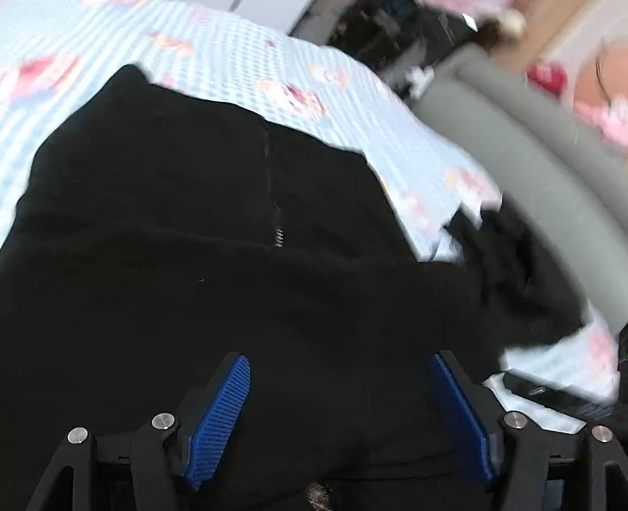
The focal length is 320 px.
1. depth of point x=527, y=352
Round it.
Looks like 43 cm.
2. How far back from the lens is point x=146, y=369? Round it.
Estimated at 17 cm.
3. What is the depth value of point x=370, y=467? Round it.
It's 18 cm away.
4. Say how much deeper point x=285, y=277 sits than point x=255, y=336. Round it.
My estimate is 4 cm.
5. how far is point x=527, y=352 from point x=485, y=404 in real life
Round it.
About 48 cm apart.
